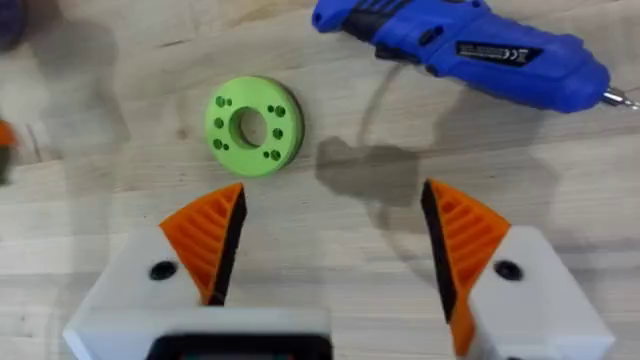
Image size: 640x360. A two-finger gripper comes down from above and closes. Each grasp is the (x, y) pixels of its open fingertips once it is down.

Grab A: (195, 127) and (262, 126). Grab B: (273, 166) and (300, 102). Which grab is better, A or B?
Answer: A

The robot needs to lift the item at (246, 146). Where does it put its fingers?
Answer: [[256, 129], [266, 184]]

